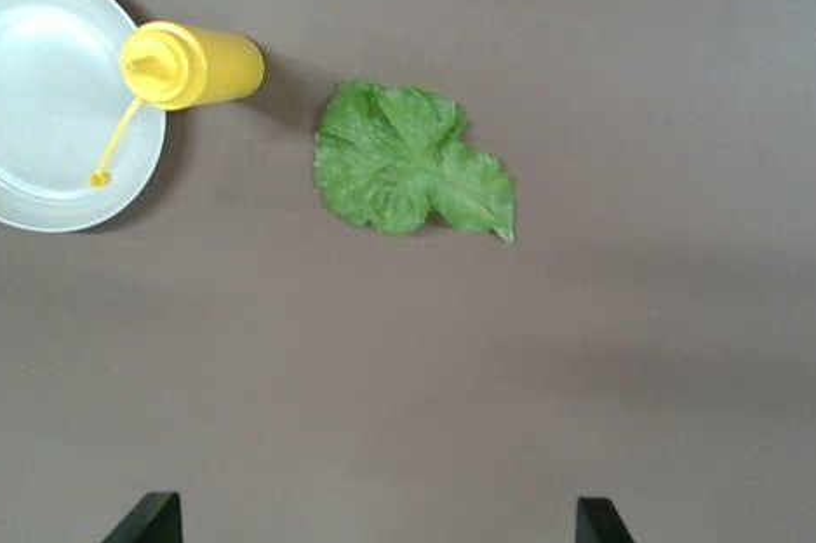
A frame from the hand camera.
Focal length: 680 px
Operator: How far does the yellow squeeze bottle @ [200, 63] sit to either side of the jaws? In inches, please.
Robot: That's 4.5 inches left.
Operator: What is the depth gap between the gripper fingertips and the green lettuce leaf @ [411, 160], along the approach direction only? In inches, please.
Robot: 14.2 inches.
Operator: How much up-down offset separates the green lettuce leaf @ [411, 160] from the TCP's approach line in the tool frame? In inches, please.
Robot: Go 3.9 inches up.
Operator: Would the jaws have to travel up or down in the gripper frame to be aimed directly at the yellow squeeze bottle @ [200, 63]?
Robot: Shift up.
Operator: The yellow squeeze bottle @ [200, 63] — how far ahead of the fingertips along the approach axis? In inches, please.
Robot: 9.1 inches more.
